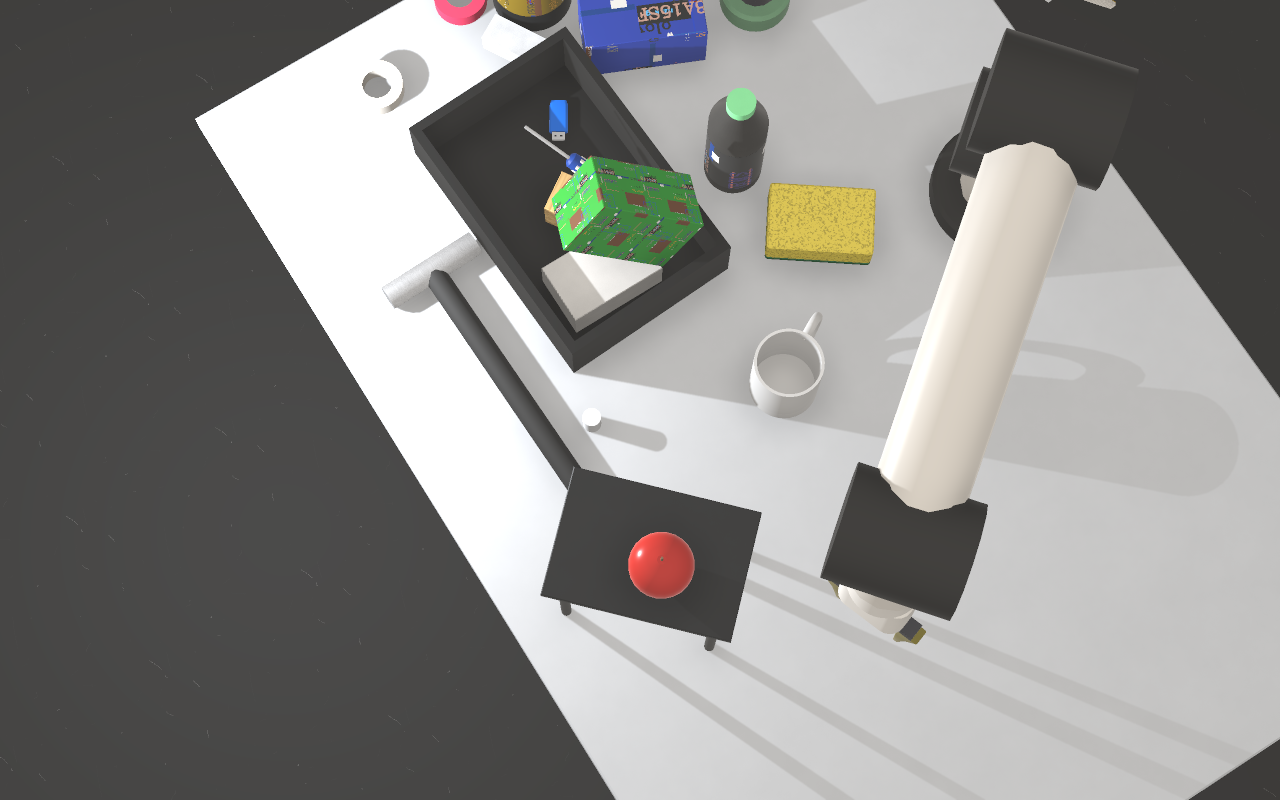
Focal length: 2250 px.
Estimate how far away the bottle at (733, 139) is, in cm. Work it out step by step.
Actual span ≈ 6.0 cm
Edges: (707, 136), (765, 144)
Span in pixels = √((765 - 707)² + (144 - 136)²) = 59 px
Distance from the camera = focal length · actual span / span in pixels = 2250 · 6.0 / 59 = 228.8 cm
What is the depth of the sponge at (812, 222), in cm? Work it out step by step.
Actual span ≈ 11.3 cm
Edges: (767, 220), (874, 227)
Span in pixels = √((874 - 767)² + (227 - 220)²) = 107 px
Distance from the camera = focal length · actual span / span in pixels = 2250 · 11.3 / 107 = 237.6 cm
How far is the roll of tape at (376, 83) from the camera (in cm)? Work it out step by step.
Actual span ≈ 6.1 cm
Edges: (369, 61), (386, 112)
Span in pixels = √((386 - 369)² + (112 - 61)²) = 54 px
Distance from the camera = focal length · actual span / span in pixels = 2250 · 6.1 / 54 = 254.2 cm
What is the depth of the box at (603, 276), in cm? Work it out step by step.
Actual span ≈ 6.1 cm
Edges: (590, 255), (620, 304)
Span in pixels = √((620 - 590)² + (304 - 255)²) = 57 px
Distance from the camera = focal length · actual span / span in pixels = 2250 · 6.1 / 57 = 240.8 cm
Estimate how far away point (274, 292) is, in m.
3.213
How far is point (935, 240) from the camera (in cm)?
241.0
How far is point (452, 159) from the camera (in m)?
2.426
